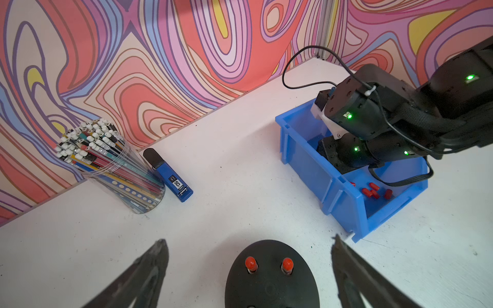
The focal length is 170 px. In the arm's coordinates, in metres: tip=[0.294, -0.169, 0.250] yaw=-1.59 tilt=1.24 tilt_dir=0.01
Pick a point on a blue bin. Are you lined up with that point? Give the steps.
Blue bin: pixel (333, 186)
Where the gripper would land if lowered vertically: (259, 287)
Gap right in the image ≈ 0.125 m
Gap up in the image ≈ 0.122 m
Image right, in the arm's axes = (cos(yaw), sin(yaw)) = (cos(-1.59), sin(-1.59)) = (-0.019, -1.000)
Image up, in the arm's axes = (-sin(yaw), cos(yaw)) = (1.000, -0.019)
Move = gap right * image right + gap up * image up = 0.125 * (-0.019, -1.000) + 0.122 * (1.000, -0.019) = (0.120, -0.127) m
Goal = tip + move = (0.294, -0.169) + (0.120, -0.127) = (0.414, -0.296) m
Length of the move = sqrt(0.120^2 + (-0.127)^2) = 0.175 m
Lined up (within 0.02 m)? 0.175 >= 0.02, so no
